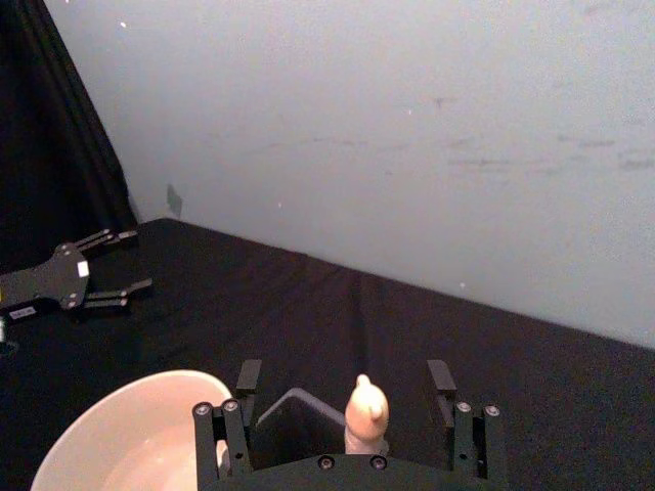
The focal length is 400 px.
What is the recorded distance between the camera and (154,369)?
1.439 feet

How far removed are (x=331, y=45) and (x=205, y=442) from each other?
0.412m

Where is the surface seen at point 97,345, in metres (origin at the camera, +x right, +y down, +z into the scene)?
(-0.283, 0.124, 0.498)

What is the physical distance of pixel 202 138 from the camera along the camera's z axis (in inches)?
26.09

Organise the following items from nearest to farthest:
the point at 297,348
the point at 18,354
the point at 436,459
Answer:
1. the point at 436,459
2. the point at 297,348
3. the point at 18,354

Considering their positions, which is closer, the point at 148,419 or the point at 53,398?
the point at 148,419

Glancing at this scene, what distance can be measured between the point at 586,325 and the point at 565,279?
0.172 ft

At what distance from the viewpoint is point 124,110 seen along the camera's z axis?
2.601 ft

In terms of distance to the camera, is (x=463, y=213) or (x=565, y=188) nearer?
(x=565, y=188)

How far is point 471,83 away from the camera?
35.4 centimetres

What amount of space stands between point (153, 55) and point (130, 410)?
562 mm

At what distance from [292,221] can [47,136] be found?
2.057ft

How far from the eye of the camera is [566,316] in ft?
1.297

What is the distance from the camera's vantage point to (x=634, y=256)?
1.090ft

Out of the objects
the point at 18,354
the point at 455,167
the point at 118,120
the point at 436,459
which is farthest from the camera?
the point at 118,120

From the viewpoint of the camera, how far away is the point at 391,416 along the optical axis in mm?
339

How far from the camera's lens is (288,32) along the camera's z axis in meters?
0.455

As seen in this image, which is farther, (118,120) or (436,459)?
(118,120)

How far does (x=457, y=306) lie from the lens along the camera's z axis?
442 mm

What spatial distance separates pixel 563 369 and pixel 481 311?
0.099 metres

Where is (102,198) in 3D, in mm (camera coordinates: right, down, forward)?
(-511, -108, 921)

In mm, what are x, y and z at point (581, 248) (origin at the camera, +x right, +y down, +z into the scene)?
(229, 2, 356)

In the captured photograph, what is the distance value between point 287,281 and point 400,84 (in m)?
0.290
